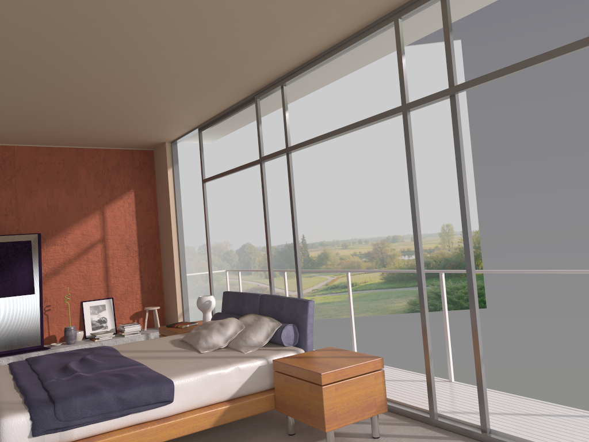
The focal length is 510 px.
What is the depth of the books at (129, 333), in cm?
761.3
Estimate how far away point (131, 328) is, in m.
7.592
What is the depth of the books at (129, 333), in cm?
759.1
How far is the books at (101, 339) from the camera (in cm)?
740.1
